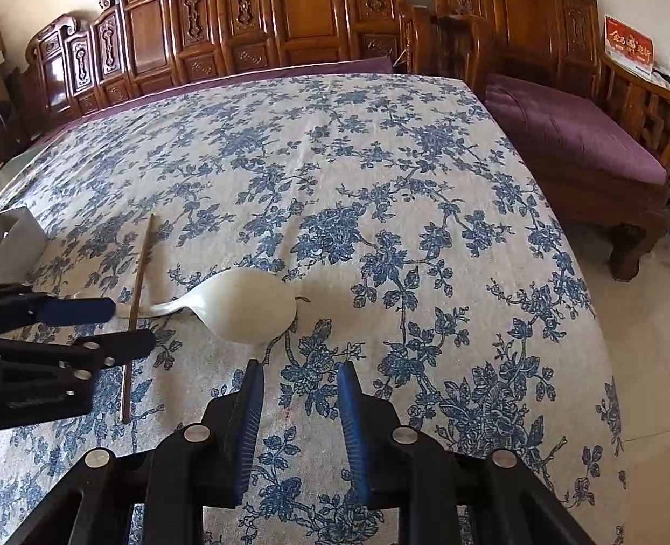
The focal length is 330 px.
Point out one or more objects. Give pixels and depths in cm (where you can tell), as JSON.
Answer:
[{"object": "purple-cushioned bench", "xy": [571, 137]}, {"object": "ladle", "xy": [253, 311], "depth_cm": 18.3}, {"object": "chopstick", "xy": [135, 314], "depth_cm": 20.3}]

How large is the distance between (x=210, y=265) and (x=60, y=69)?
192.0 centimetres

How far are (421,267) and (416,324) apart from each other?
0.05m

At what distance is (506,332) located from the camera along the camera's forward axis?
0.18m

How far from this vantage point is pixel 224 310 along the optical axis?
0.592 feet

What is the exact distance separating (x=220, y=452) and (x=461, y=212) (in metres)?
0.25

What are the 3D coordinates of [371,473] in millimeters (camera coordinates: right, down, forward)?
(10, 46, 67)

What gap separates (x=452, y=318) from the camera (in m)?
0.19

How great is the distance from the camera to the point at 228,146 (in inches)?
14.39

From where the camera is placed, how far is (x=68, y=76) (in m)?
1.08

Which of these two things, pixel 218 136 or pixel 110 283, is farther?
pixel 218 136

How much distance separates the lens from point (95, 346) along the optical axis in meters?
0.13

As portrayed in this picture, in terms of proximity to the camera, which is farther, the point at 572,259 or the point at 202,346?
the point at 572,259

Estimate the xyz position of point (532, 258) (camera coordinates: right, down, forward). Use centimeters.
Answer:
(15.1, -1.2, 22.0)

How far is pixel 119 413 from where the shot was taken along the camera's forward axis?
0.512 ft

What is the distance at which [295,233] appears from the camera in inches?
9.82

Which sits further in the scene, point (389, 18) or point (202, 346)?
point (389, 18)

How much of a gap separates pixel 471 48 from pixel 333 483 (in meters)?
0.85
